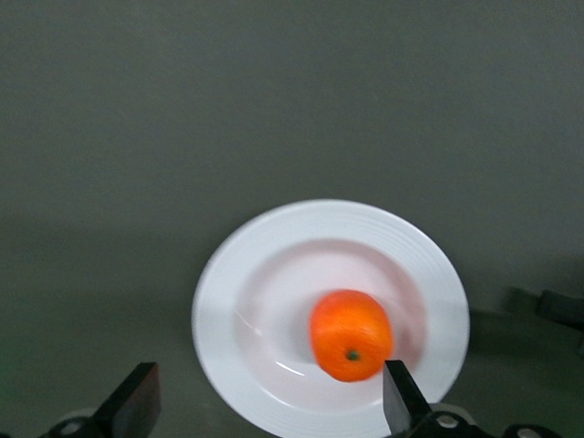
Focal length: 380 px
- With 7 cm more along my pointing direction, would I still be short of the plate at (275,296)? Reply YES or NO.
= YES
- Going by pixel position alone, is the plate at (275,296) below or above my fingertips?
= above
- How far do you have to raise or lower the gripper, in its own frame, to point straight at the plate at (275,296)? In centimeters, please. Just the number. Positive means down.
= -0.3
